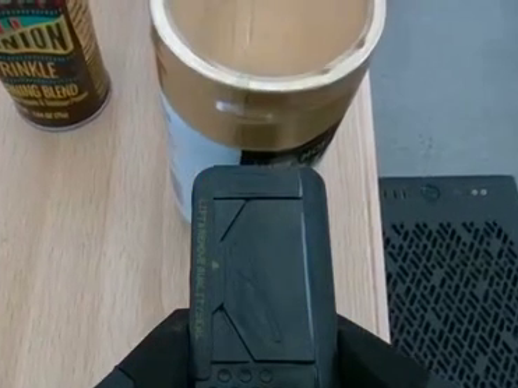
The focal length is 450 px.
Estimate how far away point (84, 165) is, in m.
0.217
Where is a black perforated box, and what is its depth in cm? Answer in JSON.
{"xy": [479, 321], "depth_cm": 52.9}
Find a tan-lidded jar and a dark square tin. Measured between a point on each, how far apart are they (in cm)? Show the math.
Tan-lidded jar: at (265, 70), depth ≈ 10.3 cm
Dark square tin: at (259, 279), depth ≈ 9.4 cm
Offset across the image ≈ 4.7 cm
Depth offset = 10.3 - 9.4 = 0.9 cm
Total distance = sqrt(offset across the image^2 + depth offset^2) = sqrt(4.7^2 + 0.9^2) = 4.8 cm
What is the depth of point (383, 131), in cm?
130.1
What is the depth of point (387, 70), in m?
1.373
